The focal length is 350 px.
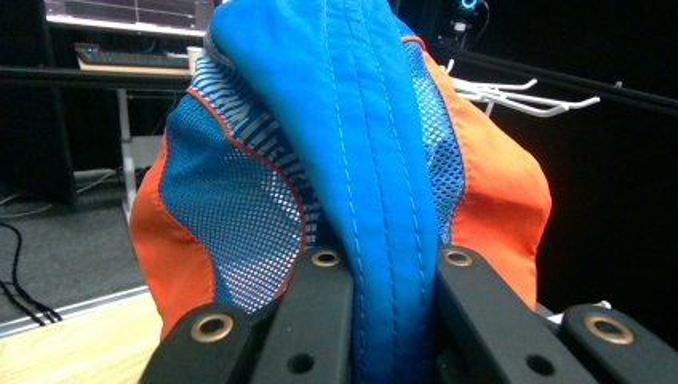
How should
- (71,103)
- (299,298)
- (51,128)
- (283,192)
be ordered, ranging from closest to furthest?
(299,298)
(283,192)
(51,128)
(71,103)

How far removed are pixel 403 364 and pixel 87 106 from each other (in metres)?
2.083

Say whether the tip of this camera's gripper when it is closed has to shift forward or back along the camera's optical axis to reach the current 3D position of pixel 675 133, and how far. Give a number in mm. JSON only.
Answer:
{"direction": "forward", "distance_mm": 741}

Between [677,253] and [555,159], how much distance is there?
37.5 cm

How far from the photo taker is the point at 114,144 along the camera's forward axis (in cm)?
183.6

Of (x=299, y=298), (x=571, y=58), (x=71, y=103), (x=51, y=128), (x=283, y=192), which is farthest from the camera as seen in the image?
(x=71, y=103)

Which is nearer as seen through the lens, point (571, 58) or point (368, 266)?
point (368, 266)

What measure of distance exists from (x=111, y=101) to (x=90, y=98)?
0.087 meters

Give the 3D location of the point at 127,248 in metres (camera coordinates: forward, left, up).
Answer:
(1.462, 0.893, -0.244)

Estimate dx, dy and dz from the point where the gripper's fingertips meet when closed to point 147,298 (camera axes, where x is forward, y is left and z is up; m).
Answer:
(0.403, 0.295, -0.154)

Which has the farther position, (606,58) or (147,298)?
(606,58)

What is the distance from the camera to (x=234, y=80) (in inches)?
4.26

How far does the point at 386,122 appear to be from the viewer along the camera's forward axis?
3.22 inches

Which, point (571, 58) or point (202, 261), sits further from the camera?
point (571, 58)

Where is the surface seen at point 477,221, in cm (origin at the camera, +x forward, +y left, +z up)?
(10.9, -4.4, -1.0)

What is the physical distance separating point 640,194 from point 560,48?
47.6 centimetres

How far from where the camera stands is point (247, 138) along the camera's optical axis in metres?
0.101

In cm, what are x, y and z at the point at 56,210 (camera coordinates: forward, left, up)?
(159.7, 130.6, -8.8)

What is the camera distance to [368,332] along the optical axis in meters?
0.073

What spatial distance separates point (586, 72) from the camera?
3.270ft

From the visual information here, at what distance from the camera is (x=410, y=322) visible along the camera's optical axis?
0.240ft

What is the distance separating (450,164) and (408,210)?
1.42 inches

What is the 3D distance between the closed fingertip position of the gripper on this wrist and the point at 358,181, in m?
0.036

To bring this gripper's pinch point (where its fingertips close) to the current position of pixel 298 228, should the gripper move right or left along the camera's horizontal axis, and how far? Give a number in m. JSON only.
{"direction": "left", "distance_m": 0.022}

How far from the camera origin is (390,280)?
0.074m

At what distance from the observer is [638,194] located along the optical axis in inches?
36.38

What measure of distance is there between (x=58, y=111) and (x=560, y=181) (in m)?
1.784
